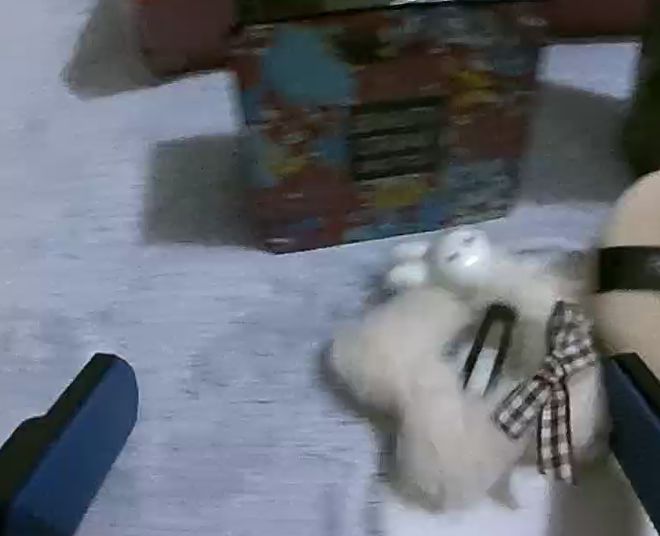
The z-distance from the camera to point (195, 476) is 107mm.
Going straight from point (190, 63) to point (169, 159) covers 50mm.
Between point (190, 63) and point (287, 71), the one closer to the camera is point (287, 71).
